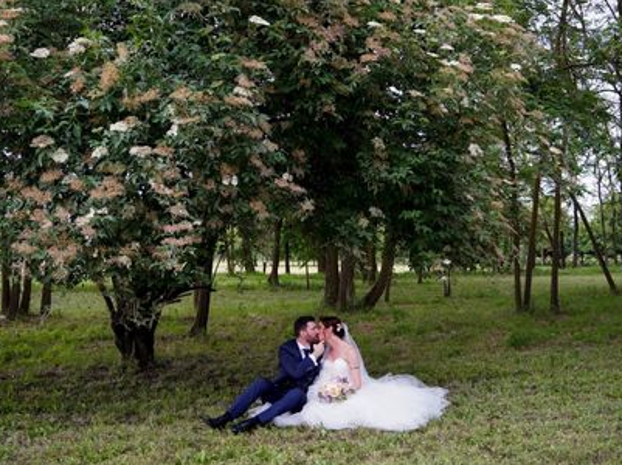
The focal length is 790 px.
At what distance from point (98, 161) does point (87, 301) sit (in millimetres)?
16785

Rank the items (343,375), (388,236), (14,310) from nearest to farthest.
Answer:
(343,375)
(388,236)
(14,310)

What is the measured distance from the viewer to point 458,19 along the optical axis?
8.91m

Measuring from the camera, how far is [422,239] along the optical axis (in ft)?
30.9

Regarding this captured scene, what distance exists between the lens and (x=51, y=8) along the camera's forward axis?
8.71 metres

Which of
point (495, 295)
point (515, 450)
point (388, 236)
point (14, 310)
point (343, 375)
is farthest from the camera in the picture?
point (495, 295)

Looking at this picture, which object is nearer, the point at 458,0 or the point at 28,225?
the point at 28,225

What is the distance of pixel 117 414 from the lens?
8.77 m

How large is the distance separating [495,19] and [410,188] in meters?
2.18

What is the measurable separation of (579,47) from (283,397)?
407 inches

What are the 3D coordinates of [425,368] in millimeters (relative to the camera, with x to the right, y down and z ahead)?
(1691, 1996, 11747)

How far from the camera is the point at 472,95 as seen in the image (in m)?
8.62

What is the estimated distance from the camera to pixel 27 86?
25.4 ft

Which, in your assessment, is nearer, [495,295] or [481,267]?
[481,267]

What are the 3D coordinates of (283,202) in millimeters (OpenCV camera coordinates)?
(-310, -338, 8732)

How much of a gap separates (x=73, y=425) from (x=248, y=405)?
73.0 inches

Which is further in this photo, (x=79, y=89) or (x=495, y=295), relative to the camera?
(x=495, y=295)

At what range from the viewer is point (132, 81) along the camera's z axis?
7.56 m

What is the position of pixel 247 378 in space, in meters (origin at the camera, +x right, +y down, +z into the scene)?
(-0.88, 2.02, 10.99)

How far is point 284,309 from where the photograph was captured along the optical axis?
20384 mm

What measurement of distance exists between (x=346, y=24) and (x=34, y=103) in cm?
328

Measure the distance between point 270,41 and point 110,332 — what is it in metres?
9.09

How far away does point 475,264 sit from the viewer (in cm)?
994
